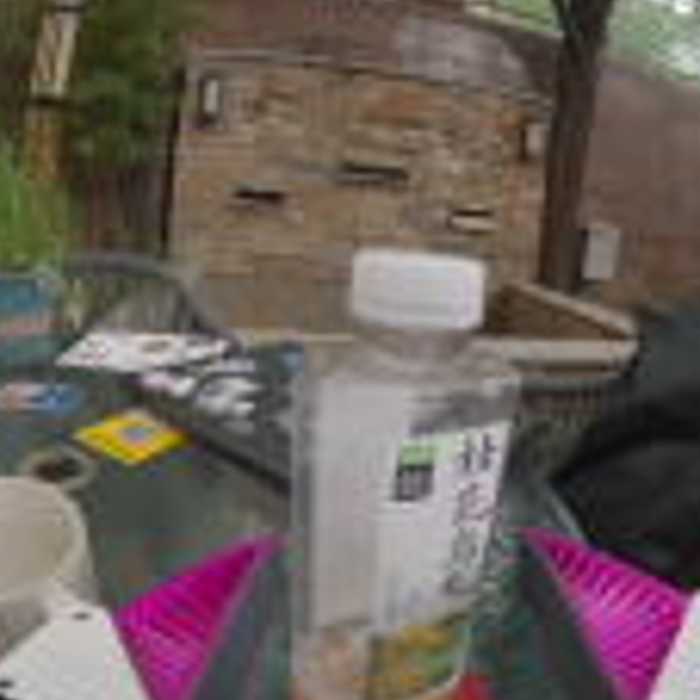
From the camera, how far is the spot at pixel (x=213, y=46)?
3.01 m
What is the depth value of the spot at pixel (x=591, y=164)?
3.64 m
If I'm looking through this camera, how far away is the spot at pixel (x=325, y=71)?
3.13 m
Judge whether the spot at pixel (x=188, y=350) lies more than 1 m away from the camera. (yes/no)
no
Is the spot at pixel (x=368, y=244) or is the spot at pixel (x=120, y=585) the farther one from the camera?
the spot at pixel (x=368, y=244)
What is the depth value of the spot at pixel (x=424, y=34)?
3.25 m
